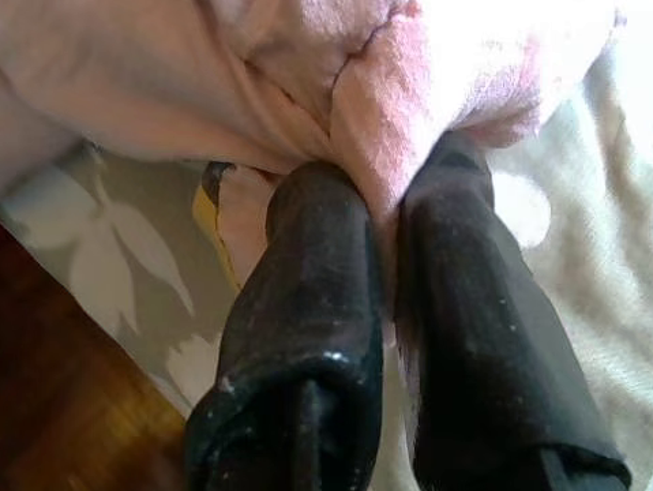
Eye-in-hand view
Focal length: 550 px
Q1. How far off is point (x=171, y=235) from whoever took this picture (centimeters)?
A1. 16.0 centimeters

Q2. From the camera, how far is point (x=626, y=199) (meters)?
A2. 0.136 meters

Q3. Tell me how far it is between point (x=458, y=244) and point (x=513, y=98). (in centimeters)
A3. 5.0 centimeters

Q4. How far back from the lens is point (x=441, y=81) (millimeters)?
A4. 73 millimeters

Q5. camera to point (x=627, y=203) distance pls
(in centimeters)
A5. 13.6 centimeters

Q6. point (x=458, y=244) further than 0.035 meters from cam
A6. yes

